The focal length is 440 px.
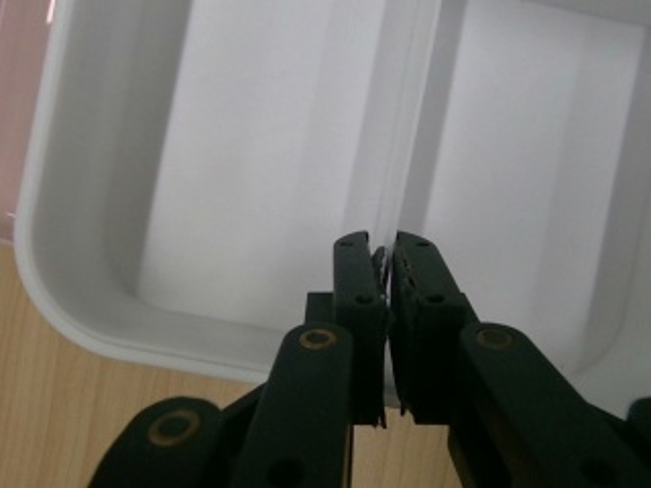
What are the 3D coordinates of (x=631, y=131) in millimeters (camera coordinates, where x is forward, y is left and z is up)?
(176, -125, 46)

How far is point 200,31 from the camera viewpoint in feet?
0.579

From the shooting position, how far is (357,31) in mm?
176

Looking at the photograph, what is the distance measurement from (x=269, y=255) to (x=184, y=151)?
5.4 cm

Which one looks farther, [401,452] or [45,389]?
[45,389]

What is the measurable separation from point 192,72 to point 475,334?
6.10 inches

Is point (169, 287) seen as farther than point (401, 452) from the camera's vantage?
No

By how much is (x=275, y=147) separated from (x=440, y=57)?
0.075m

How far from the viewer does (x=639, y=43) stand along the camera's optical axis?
176mm

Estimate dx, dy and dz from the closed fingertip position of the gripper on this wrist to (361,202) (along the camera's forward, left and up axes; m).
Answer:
(0.062, -0.001, 0.023)

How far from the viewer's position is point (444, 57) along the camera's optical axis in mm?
175

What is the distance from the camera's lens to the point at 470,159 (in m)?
0.176

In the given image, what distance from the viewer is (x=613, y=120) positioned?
0.176 m

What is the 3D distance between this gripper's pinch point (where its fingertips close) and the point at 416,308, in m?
0.033

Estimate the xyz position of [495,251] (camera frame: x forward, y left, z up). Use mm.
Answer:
(176, -69, -3)

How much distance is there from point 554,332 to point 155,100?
7.26 inches

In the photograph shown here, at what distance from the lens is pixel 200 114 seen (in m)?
0.176

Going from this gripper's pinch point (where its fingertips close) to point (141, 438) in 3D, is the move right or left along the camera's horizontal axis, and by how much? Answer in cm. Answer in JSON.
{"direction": "left", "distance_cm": 3.6}

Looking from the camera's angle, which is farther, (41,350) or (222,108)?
(41,350)

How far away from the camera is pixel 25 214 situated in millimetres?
115

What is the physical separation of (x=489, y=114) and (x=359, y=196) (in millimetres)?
62

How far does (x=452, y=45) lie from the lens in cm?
17.5

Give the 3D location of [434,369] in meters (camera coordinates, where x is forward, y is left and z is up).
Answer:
(0.080, -0.020, -0.023)

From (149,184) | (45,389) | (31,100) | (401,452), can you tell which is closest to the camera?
(149,184)

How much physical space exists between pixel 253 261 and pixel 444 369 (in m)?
0.109

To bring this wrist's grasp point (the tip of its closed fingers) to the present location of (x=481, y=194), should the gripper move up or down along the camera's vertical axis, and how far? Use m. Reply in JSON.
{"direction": "up", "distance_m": 0.027}

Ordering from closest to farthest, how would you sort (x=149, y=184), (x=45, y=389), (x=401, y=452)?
1. (x=149, y=184)
2. (x=401, y=452)
3. (x=45, y=389)
